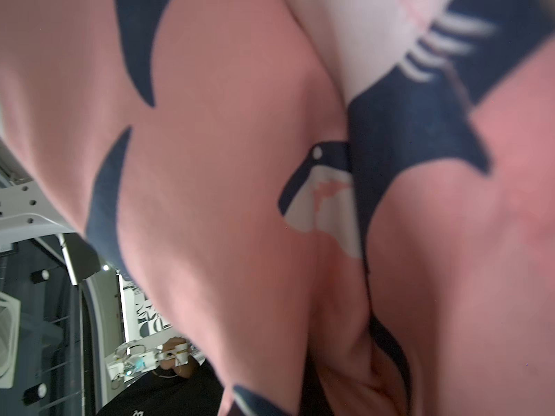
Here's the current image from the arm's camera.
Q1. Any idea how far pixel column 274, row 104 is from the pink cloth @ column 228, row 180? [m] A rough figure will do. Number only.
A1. 0.02

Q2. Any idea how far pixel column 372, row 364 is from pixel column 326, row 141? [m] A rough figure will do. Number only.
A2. 0.06

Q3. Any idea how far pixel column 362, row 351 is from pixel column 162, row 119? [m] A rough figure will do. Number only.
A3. 0.08

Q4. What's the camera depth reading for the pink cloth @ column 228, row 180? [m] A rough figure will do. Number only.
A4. 0.05

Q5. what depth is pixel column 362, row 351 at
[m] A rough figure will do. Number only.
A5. 0.07

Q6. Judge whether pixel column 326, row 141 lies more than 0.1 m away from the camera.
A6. No.

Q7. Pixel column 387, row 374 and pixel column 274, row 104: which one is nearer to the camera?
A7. pixel column 274, row 104

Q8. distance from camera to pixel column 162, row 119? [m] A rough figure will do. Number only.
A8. 0.05

